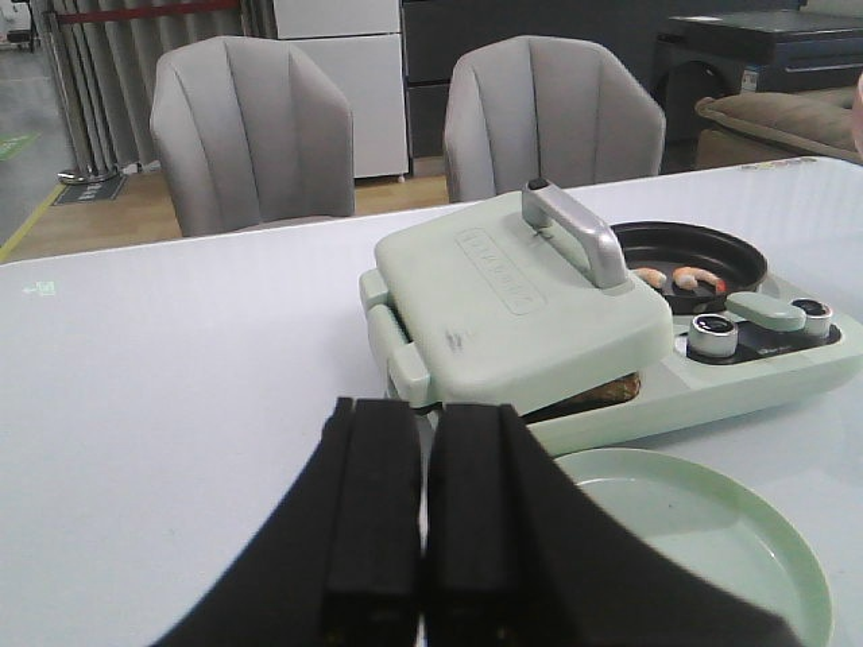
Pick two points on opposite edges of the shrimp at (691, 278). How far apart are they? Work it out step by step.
Actual size ~ 4.5 cm
Edges: (673, 276), (725, 282)
Apparent size = sqrt((725 - 673)**2 + (282 - 276)**2) = 52 px
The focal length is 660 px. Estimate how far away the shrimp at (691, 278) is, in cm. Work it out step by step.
Depth = focal length * actual size / apparent size = 660 * 4.5 / 52 = 57.1 cm
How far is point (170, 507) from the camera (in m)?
0.464
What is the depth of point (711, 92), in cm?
218.1
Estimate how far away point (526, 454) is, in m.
0.097
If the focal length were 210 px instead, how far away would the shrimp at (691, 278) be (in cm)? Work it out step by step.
Depth = focal length * actual size / apparent size = 210 * 4.5 / 52 = 18.2 cm
